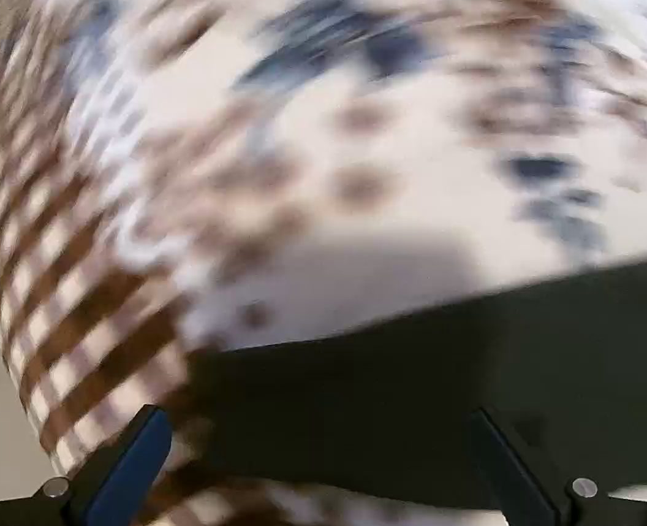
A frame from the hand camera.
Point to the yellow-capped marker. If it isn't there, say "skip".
skip
Taking point [621, 255] as the closer one, how much farther is point [514, 53]? [mm] Reply in plain English.
Point [514, 53] is more remote from the camera than point [621, 255] by 24 mm.
Can you see the black garment? True or false?
true
In three-dimensional space, how far apart are point [277, 289] and the patterned bedspread @ [315, 128]? [mm] Reply in plain English. If it isn't there, say "skip".
The distance from point [277, 289] to the patterned bedspread @ [315, 128] is 67 mm.
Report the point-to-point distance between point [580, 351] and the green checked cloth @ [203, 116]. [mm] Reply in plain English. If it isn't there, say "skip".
skip
